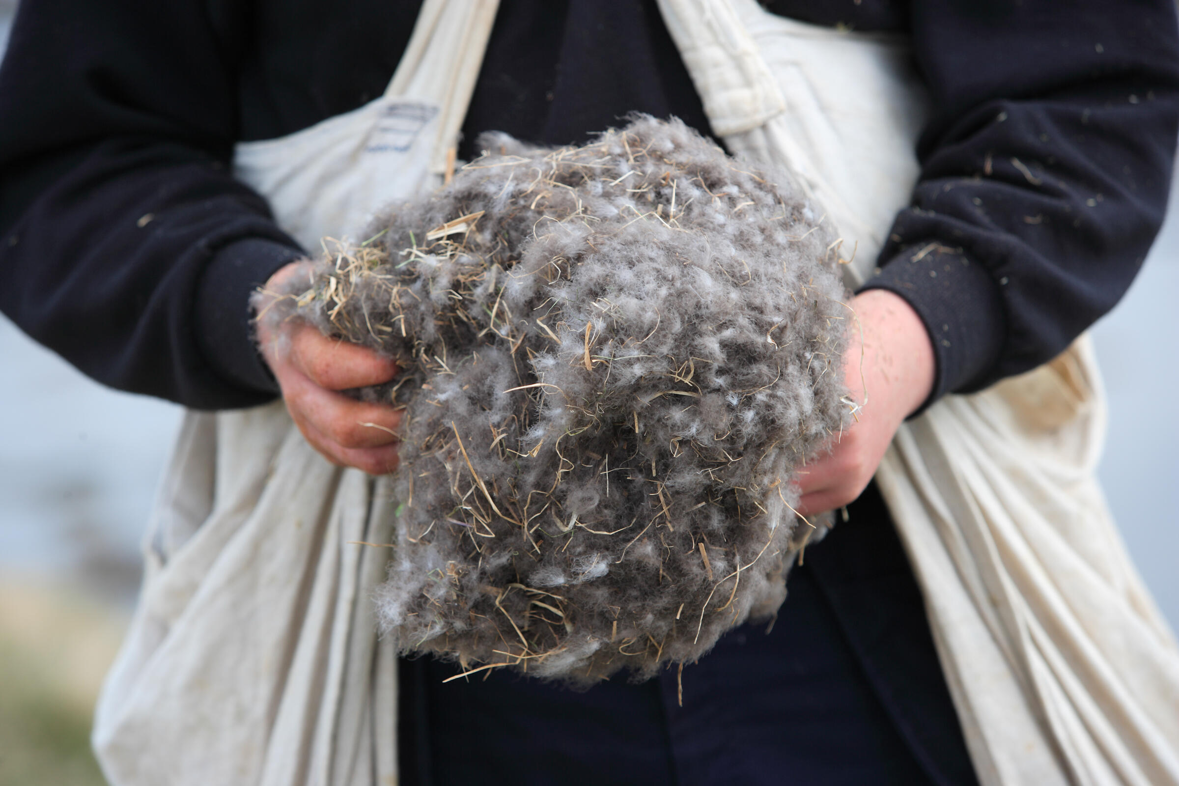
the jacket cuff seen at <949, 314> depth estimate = 45.4 centimetres
